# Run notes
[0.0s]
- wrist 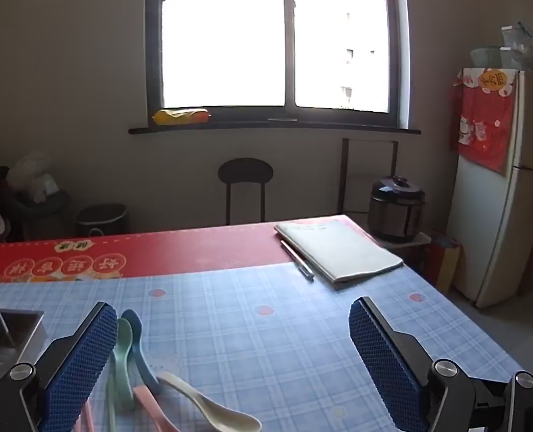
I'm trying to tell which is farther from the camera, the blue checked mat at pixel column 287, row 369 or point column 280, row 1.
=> point column 280, row 1
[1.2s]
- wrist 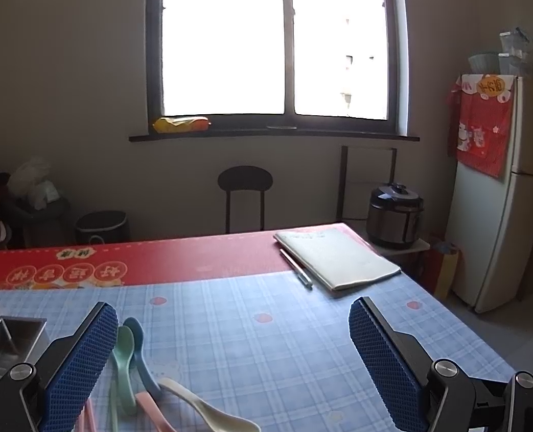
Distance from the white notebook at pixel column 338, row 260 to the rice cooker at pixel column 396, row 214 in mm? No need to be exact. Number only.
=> 816
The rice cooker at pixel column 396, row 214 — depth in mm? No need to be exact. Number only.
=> 1325
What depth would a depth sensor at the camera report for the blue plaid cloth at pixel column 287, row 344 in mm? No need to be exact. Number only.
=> 416
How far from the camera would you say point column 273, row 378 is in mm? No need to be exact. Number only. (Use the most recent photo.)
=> 354
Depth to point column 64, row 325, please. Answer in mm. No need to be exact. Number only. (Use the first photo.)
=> 385
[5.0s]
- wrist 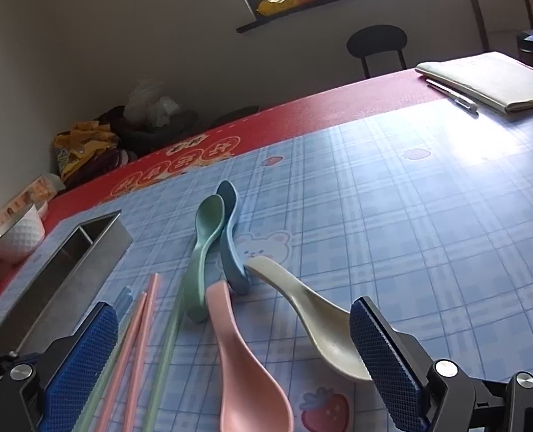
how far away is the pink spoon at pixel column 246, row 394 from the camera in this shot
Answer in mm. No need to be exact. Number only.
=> 144
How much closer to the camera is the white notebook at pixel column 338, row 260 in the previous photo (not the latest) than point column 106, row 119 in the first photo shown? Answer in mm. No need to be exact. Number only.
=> 568
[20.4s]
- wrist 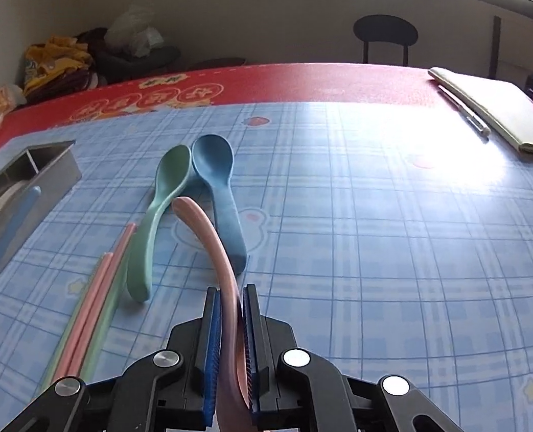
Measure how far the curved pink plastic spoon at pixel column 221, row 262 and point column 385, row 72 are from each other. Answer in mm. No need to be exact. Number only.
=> 479
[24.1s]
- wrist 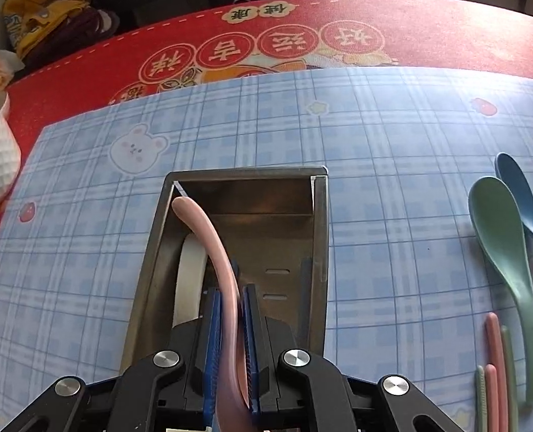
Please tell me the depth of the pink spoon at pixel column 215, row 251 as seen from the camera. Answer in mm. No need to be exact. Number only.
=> 129
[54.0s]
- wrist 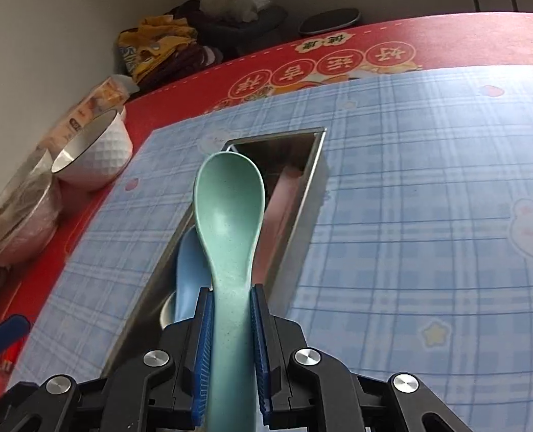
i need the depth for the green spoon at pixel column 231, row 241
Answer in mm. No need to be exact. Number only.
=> 138
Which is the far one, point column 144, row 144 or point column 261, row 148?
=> point column 144, row 144
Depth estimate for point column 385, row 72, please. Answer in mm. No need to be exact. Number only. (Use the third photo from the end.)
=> 463
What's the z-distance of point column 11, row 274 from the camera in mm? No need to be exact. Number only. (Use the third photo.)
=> 459
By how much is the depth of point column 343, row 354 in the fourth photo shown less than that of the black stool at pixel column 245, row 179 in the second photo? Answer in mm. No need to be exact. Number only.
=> 1248
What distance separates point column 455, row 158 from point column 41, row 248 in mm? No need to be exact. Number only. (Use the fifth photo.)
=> 348
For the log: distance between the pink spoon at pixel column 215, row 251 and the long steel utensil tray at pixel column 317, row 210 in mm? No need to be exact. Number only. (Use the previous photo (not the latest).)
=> 57
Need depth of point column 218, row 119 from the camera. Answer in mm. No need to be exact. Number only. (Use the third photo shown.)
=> 1296
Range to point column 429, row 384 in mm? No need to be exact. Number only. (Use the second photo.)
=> 67
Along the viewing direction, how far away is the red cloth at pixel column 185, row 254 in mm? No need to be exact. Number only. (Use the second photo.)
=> 664
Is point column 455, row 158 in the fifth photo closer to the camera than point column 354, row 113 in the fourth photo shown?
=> yes
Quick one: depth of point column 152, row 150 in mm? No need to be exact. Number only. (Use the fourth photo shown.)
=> 312
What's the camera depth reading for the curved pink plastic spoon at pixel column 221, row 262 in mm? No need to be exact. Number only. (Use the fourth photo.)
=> 126
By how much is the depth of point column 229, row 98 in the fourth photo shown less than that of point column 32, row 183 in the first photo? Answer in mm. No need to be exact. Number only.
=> 586
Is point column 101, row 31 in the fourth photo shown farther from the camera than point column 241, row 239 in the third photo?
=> yes
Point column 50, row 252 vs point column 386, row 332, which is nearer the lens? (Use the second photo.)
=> point column 386, row 332
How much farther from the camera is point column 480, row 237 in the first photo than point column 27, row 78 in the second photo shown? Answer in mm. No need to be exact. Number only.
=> 473
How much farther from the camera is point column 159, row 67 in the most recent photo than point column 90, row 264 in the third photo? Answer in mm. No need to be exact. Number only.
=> 461
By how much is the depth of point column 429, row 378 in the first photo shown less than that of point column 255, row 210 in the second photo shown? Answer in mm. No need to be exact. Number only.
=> 1422
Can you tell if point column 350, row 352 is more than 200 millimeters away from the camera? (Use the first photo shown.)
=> yes
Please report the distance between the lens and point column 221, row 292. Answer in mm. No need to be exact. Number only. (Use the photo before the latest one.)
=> 116
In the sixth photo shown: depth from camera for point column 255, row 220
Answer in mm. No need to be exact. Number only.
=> 148
